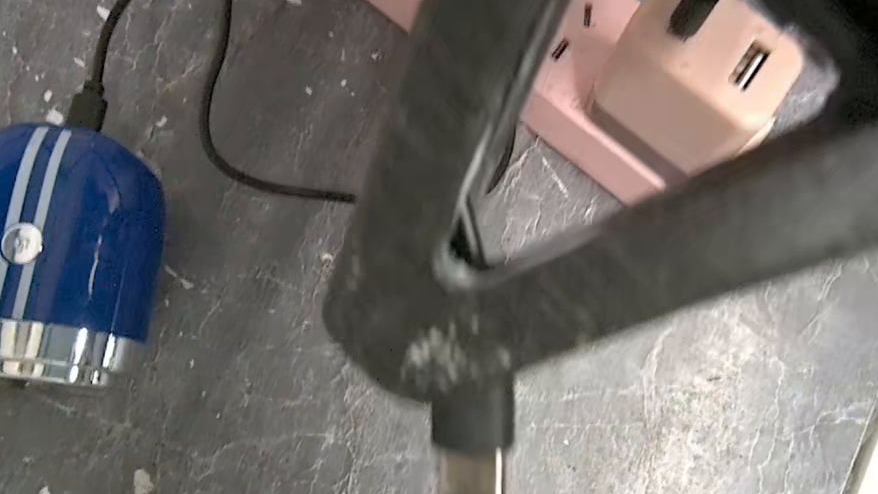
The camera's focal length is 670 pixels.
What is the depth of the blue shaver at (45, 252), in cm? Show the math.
Physical span ≈ 6.6 cm
Edges: (26, 383), (64, 126)
Span in the image = √((64 - 26)² + (383 - 126)²) = 260 px
Depth = focal length × physical span / span in the image = 670 × 6.6 / 260 = 17.0 cm
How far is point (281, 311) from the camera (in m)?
0.210
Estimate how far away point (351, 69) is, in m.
0.225
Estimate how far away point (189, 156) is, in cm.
21.6
